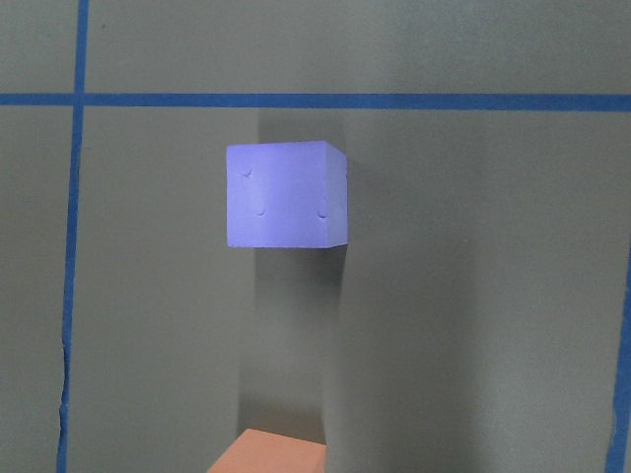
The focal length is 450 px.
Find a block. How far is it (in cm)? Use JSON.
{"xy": [286, 186], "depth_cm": 26.2}
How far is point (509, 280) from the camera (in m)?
0.289
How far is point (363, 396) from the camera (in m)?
0.316
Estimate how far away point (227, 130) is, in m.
0.335
